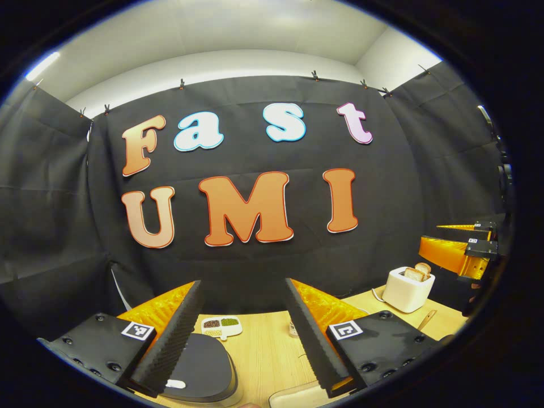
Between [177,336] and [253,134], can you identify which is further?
[253,134]

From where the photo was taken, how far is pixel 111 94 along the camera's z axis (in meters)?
0.723

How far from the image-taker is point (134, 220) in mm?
709

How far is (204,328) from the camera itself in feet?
1.688

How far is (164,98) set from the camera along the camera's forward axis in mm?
743

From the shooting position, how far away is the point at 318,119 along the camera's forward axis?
766 mm

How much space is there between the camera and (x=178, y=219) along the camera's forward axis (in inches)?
28.07

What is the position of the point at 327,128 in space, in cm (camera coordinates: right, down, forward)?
(27.5, -39.7, 76.6)

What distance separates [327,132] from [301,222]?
1.596 feet

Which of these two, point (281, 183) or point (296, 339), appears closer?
point (296, 339)

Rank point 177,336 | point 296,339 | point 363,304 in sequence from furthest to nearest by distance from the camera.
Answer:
1. point 363,304
2. point 296,339
3. point 177,336

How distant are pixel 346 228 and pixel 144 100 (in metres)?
1.374

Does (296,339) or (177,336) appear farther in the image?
(296,339)

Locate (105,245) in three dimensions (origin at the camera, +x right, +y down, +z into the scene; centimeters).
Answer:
(-92.8, 27.5, 67.4)

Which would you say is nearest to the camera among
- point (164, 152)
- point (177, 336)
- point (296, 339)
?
point (177, 336)

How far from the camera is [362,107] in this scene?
0.812m

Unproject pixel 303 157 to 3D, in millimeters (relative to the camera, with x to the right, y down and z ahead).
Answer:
(139, -221, 746)

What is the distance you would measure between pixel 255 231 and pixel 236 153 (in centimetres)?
38.4

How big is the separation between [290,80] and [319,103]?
0.231 meters

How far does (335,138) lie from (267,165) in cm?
36.7

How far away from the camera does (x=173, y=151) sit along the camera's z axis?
2.415ft

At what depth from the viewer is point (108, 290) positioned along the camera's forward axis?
1.930 feet

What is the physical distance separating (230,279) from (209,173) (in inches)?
20.96
